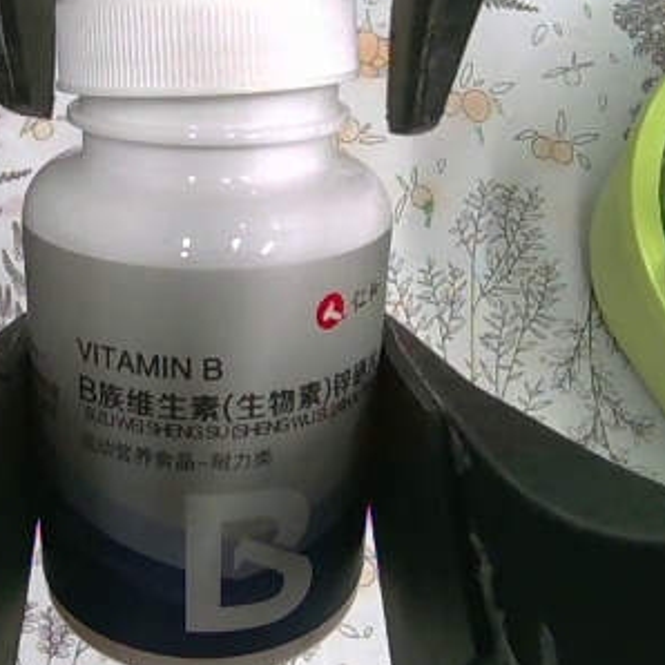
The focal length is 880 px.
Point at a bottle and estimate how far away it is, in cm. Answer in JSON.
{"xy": [206, 436], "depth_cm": 10.5}
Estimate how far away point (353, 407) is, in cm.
11.4
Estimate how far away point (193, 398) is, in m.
0.103
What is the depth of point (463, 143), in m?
0.327
